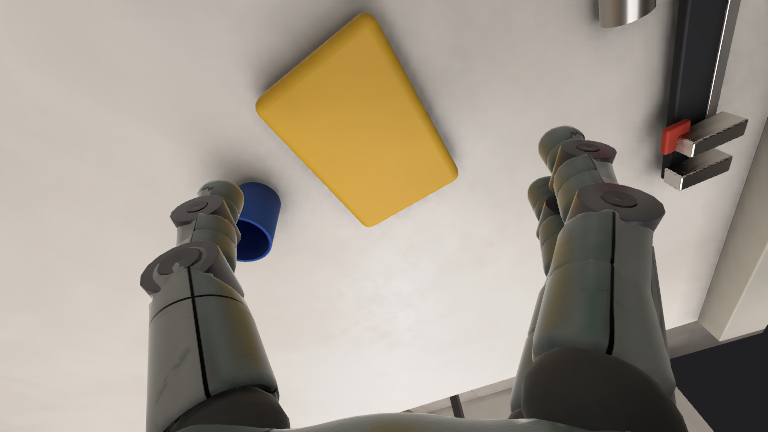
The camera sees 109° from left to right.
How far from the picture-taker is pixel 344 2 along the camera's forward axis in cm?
17.6

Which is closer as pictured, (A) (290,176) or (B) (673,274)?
(A) (290,176)

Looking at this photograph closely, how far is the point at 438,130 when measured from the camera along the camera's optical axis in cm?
23.5

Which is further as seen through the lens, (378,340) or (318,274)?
(378,340)

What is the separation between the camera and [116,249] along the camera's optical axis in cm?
28.0

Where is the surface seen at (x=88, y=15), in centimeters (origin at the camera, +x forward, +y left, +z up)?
(16.9, 17.9, 12.1)

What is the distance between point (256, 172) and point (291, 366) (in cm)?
36.8

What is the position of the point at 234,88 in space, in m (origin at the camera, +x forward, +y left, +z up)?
(0.201, 0.108, 0.092)

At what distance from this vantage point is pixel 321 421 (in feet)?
2.105

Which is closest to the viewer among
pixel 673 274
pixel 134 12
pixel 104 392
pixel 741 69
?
pixel 134 12

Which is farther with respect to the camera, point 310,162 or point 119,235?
point 119,235

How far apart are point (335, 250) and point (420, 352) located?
0.284 metres

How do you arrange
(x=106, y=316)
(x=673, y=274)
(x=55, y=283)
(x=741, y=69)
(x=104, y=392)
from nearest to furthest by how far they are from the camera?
1. (x=741, y=69)
2. (x=55, y=283)
3. (x=106, y=316)
4. (x=673, y=274)
5. (x=104, y=392)

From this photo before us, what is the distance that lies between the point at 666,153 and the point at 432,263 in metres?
0.237

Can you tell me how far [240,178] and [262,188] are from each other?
0.022 meters

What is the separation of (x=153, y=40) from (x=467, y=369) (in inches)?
24.75

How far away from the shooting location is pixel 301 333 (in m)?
0.407

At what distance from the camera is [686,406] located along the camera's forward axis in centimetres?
235.2

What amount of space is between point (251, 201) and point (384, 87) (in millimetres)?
135

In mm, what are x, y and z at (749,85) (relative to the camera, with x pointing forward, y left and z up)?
(236, -310, 111)

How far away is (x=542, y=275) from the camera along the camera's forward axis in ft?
1.231

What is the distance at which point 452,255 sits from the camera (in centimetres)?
33.3

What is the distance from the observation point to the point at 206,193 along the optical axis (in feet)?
0.388
